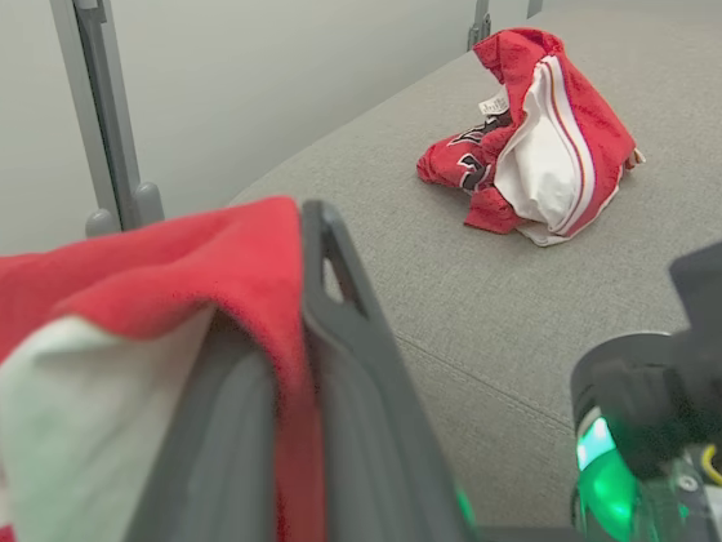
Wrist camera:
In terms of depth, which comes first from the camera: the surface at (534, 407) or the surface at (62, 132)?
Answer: The surface at (534, 407)
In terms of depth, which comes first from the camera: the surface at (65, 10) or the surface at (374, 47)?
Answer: The surface at (65, 10)
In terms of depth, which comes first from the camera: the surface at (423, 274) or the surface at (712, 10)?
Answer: The surface at (423, 274)
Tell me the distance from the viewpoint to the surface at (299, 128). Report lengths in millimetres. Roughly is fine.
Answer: 1087 millimeters
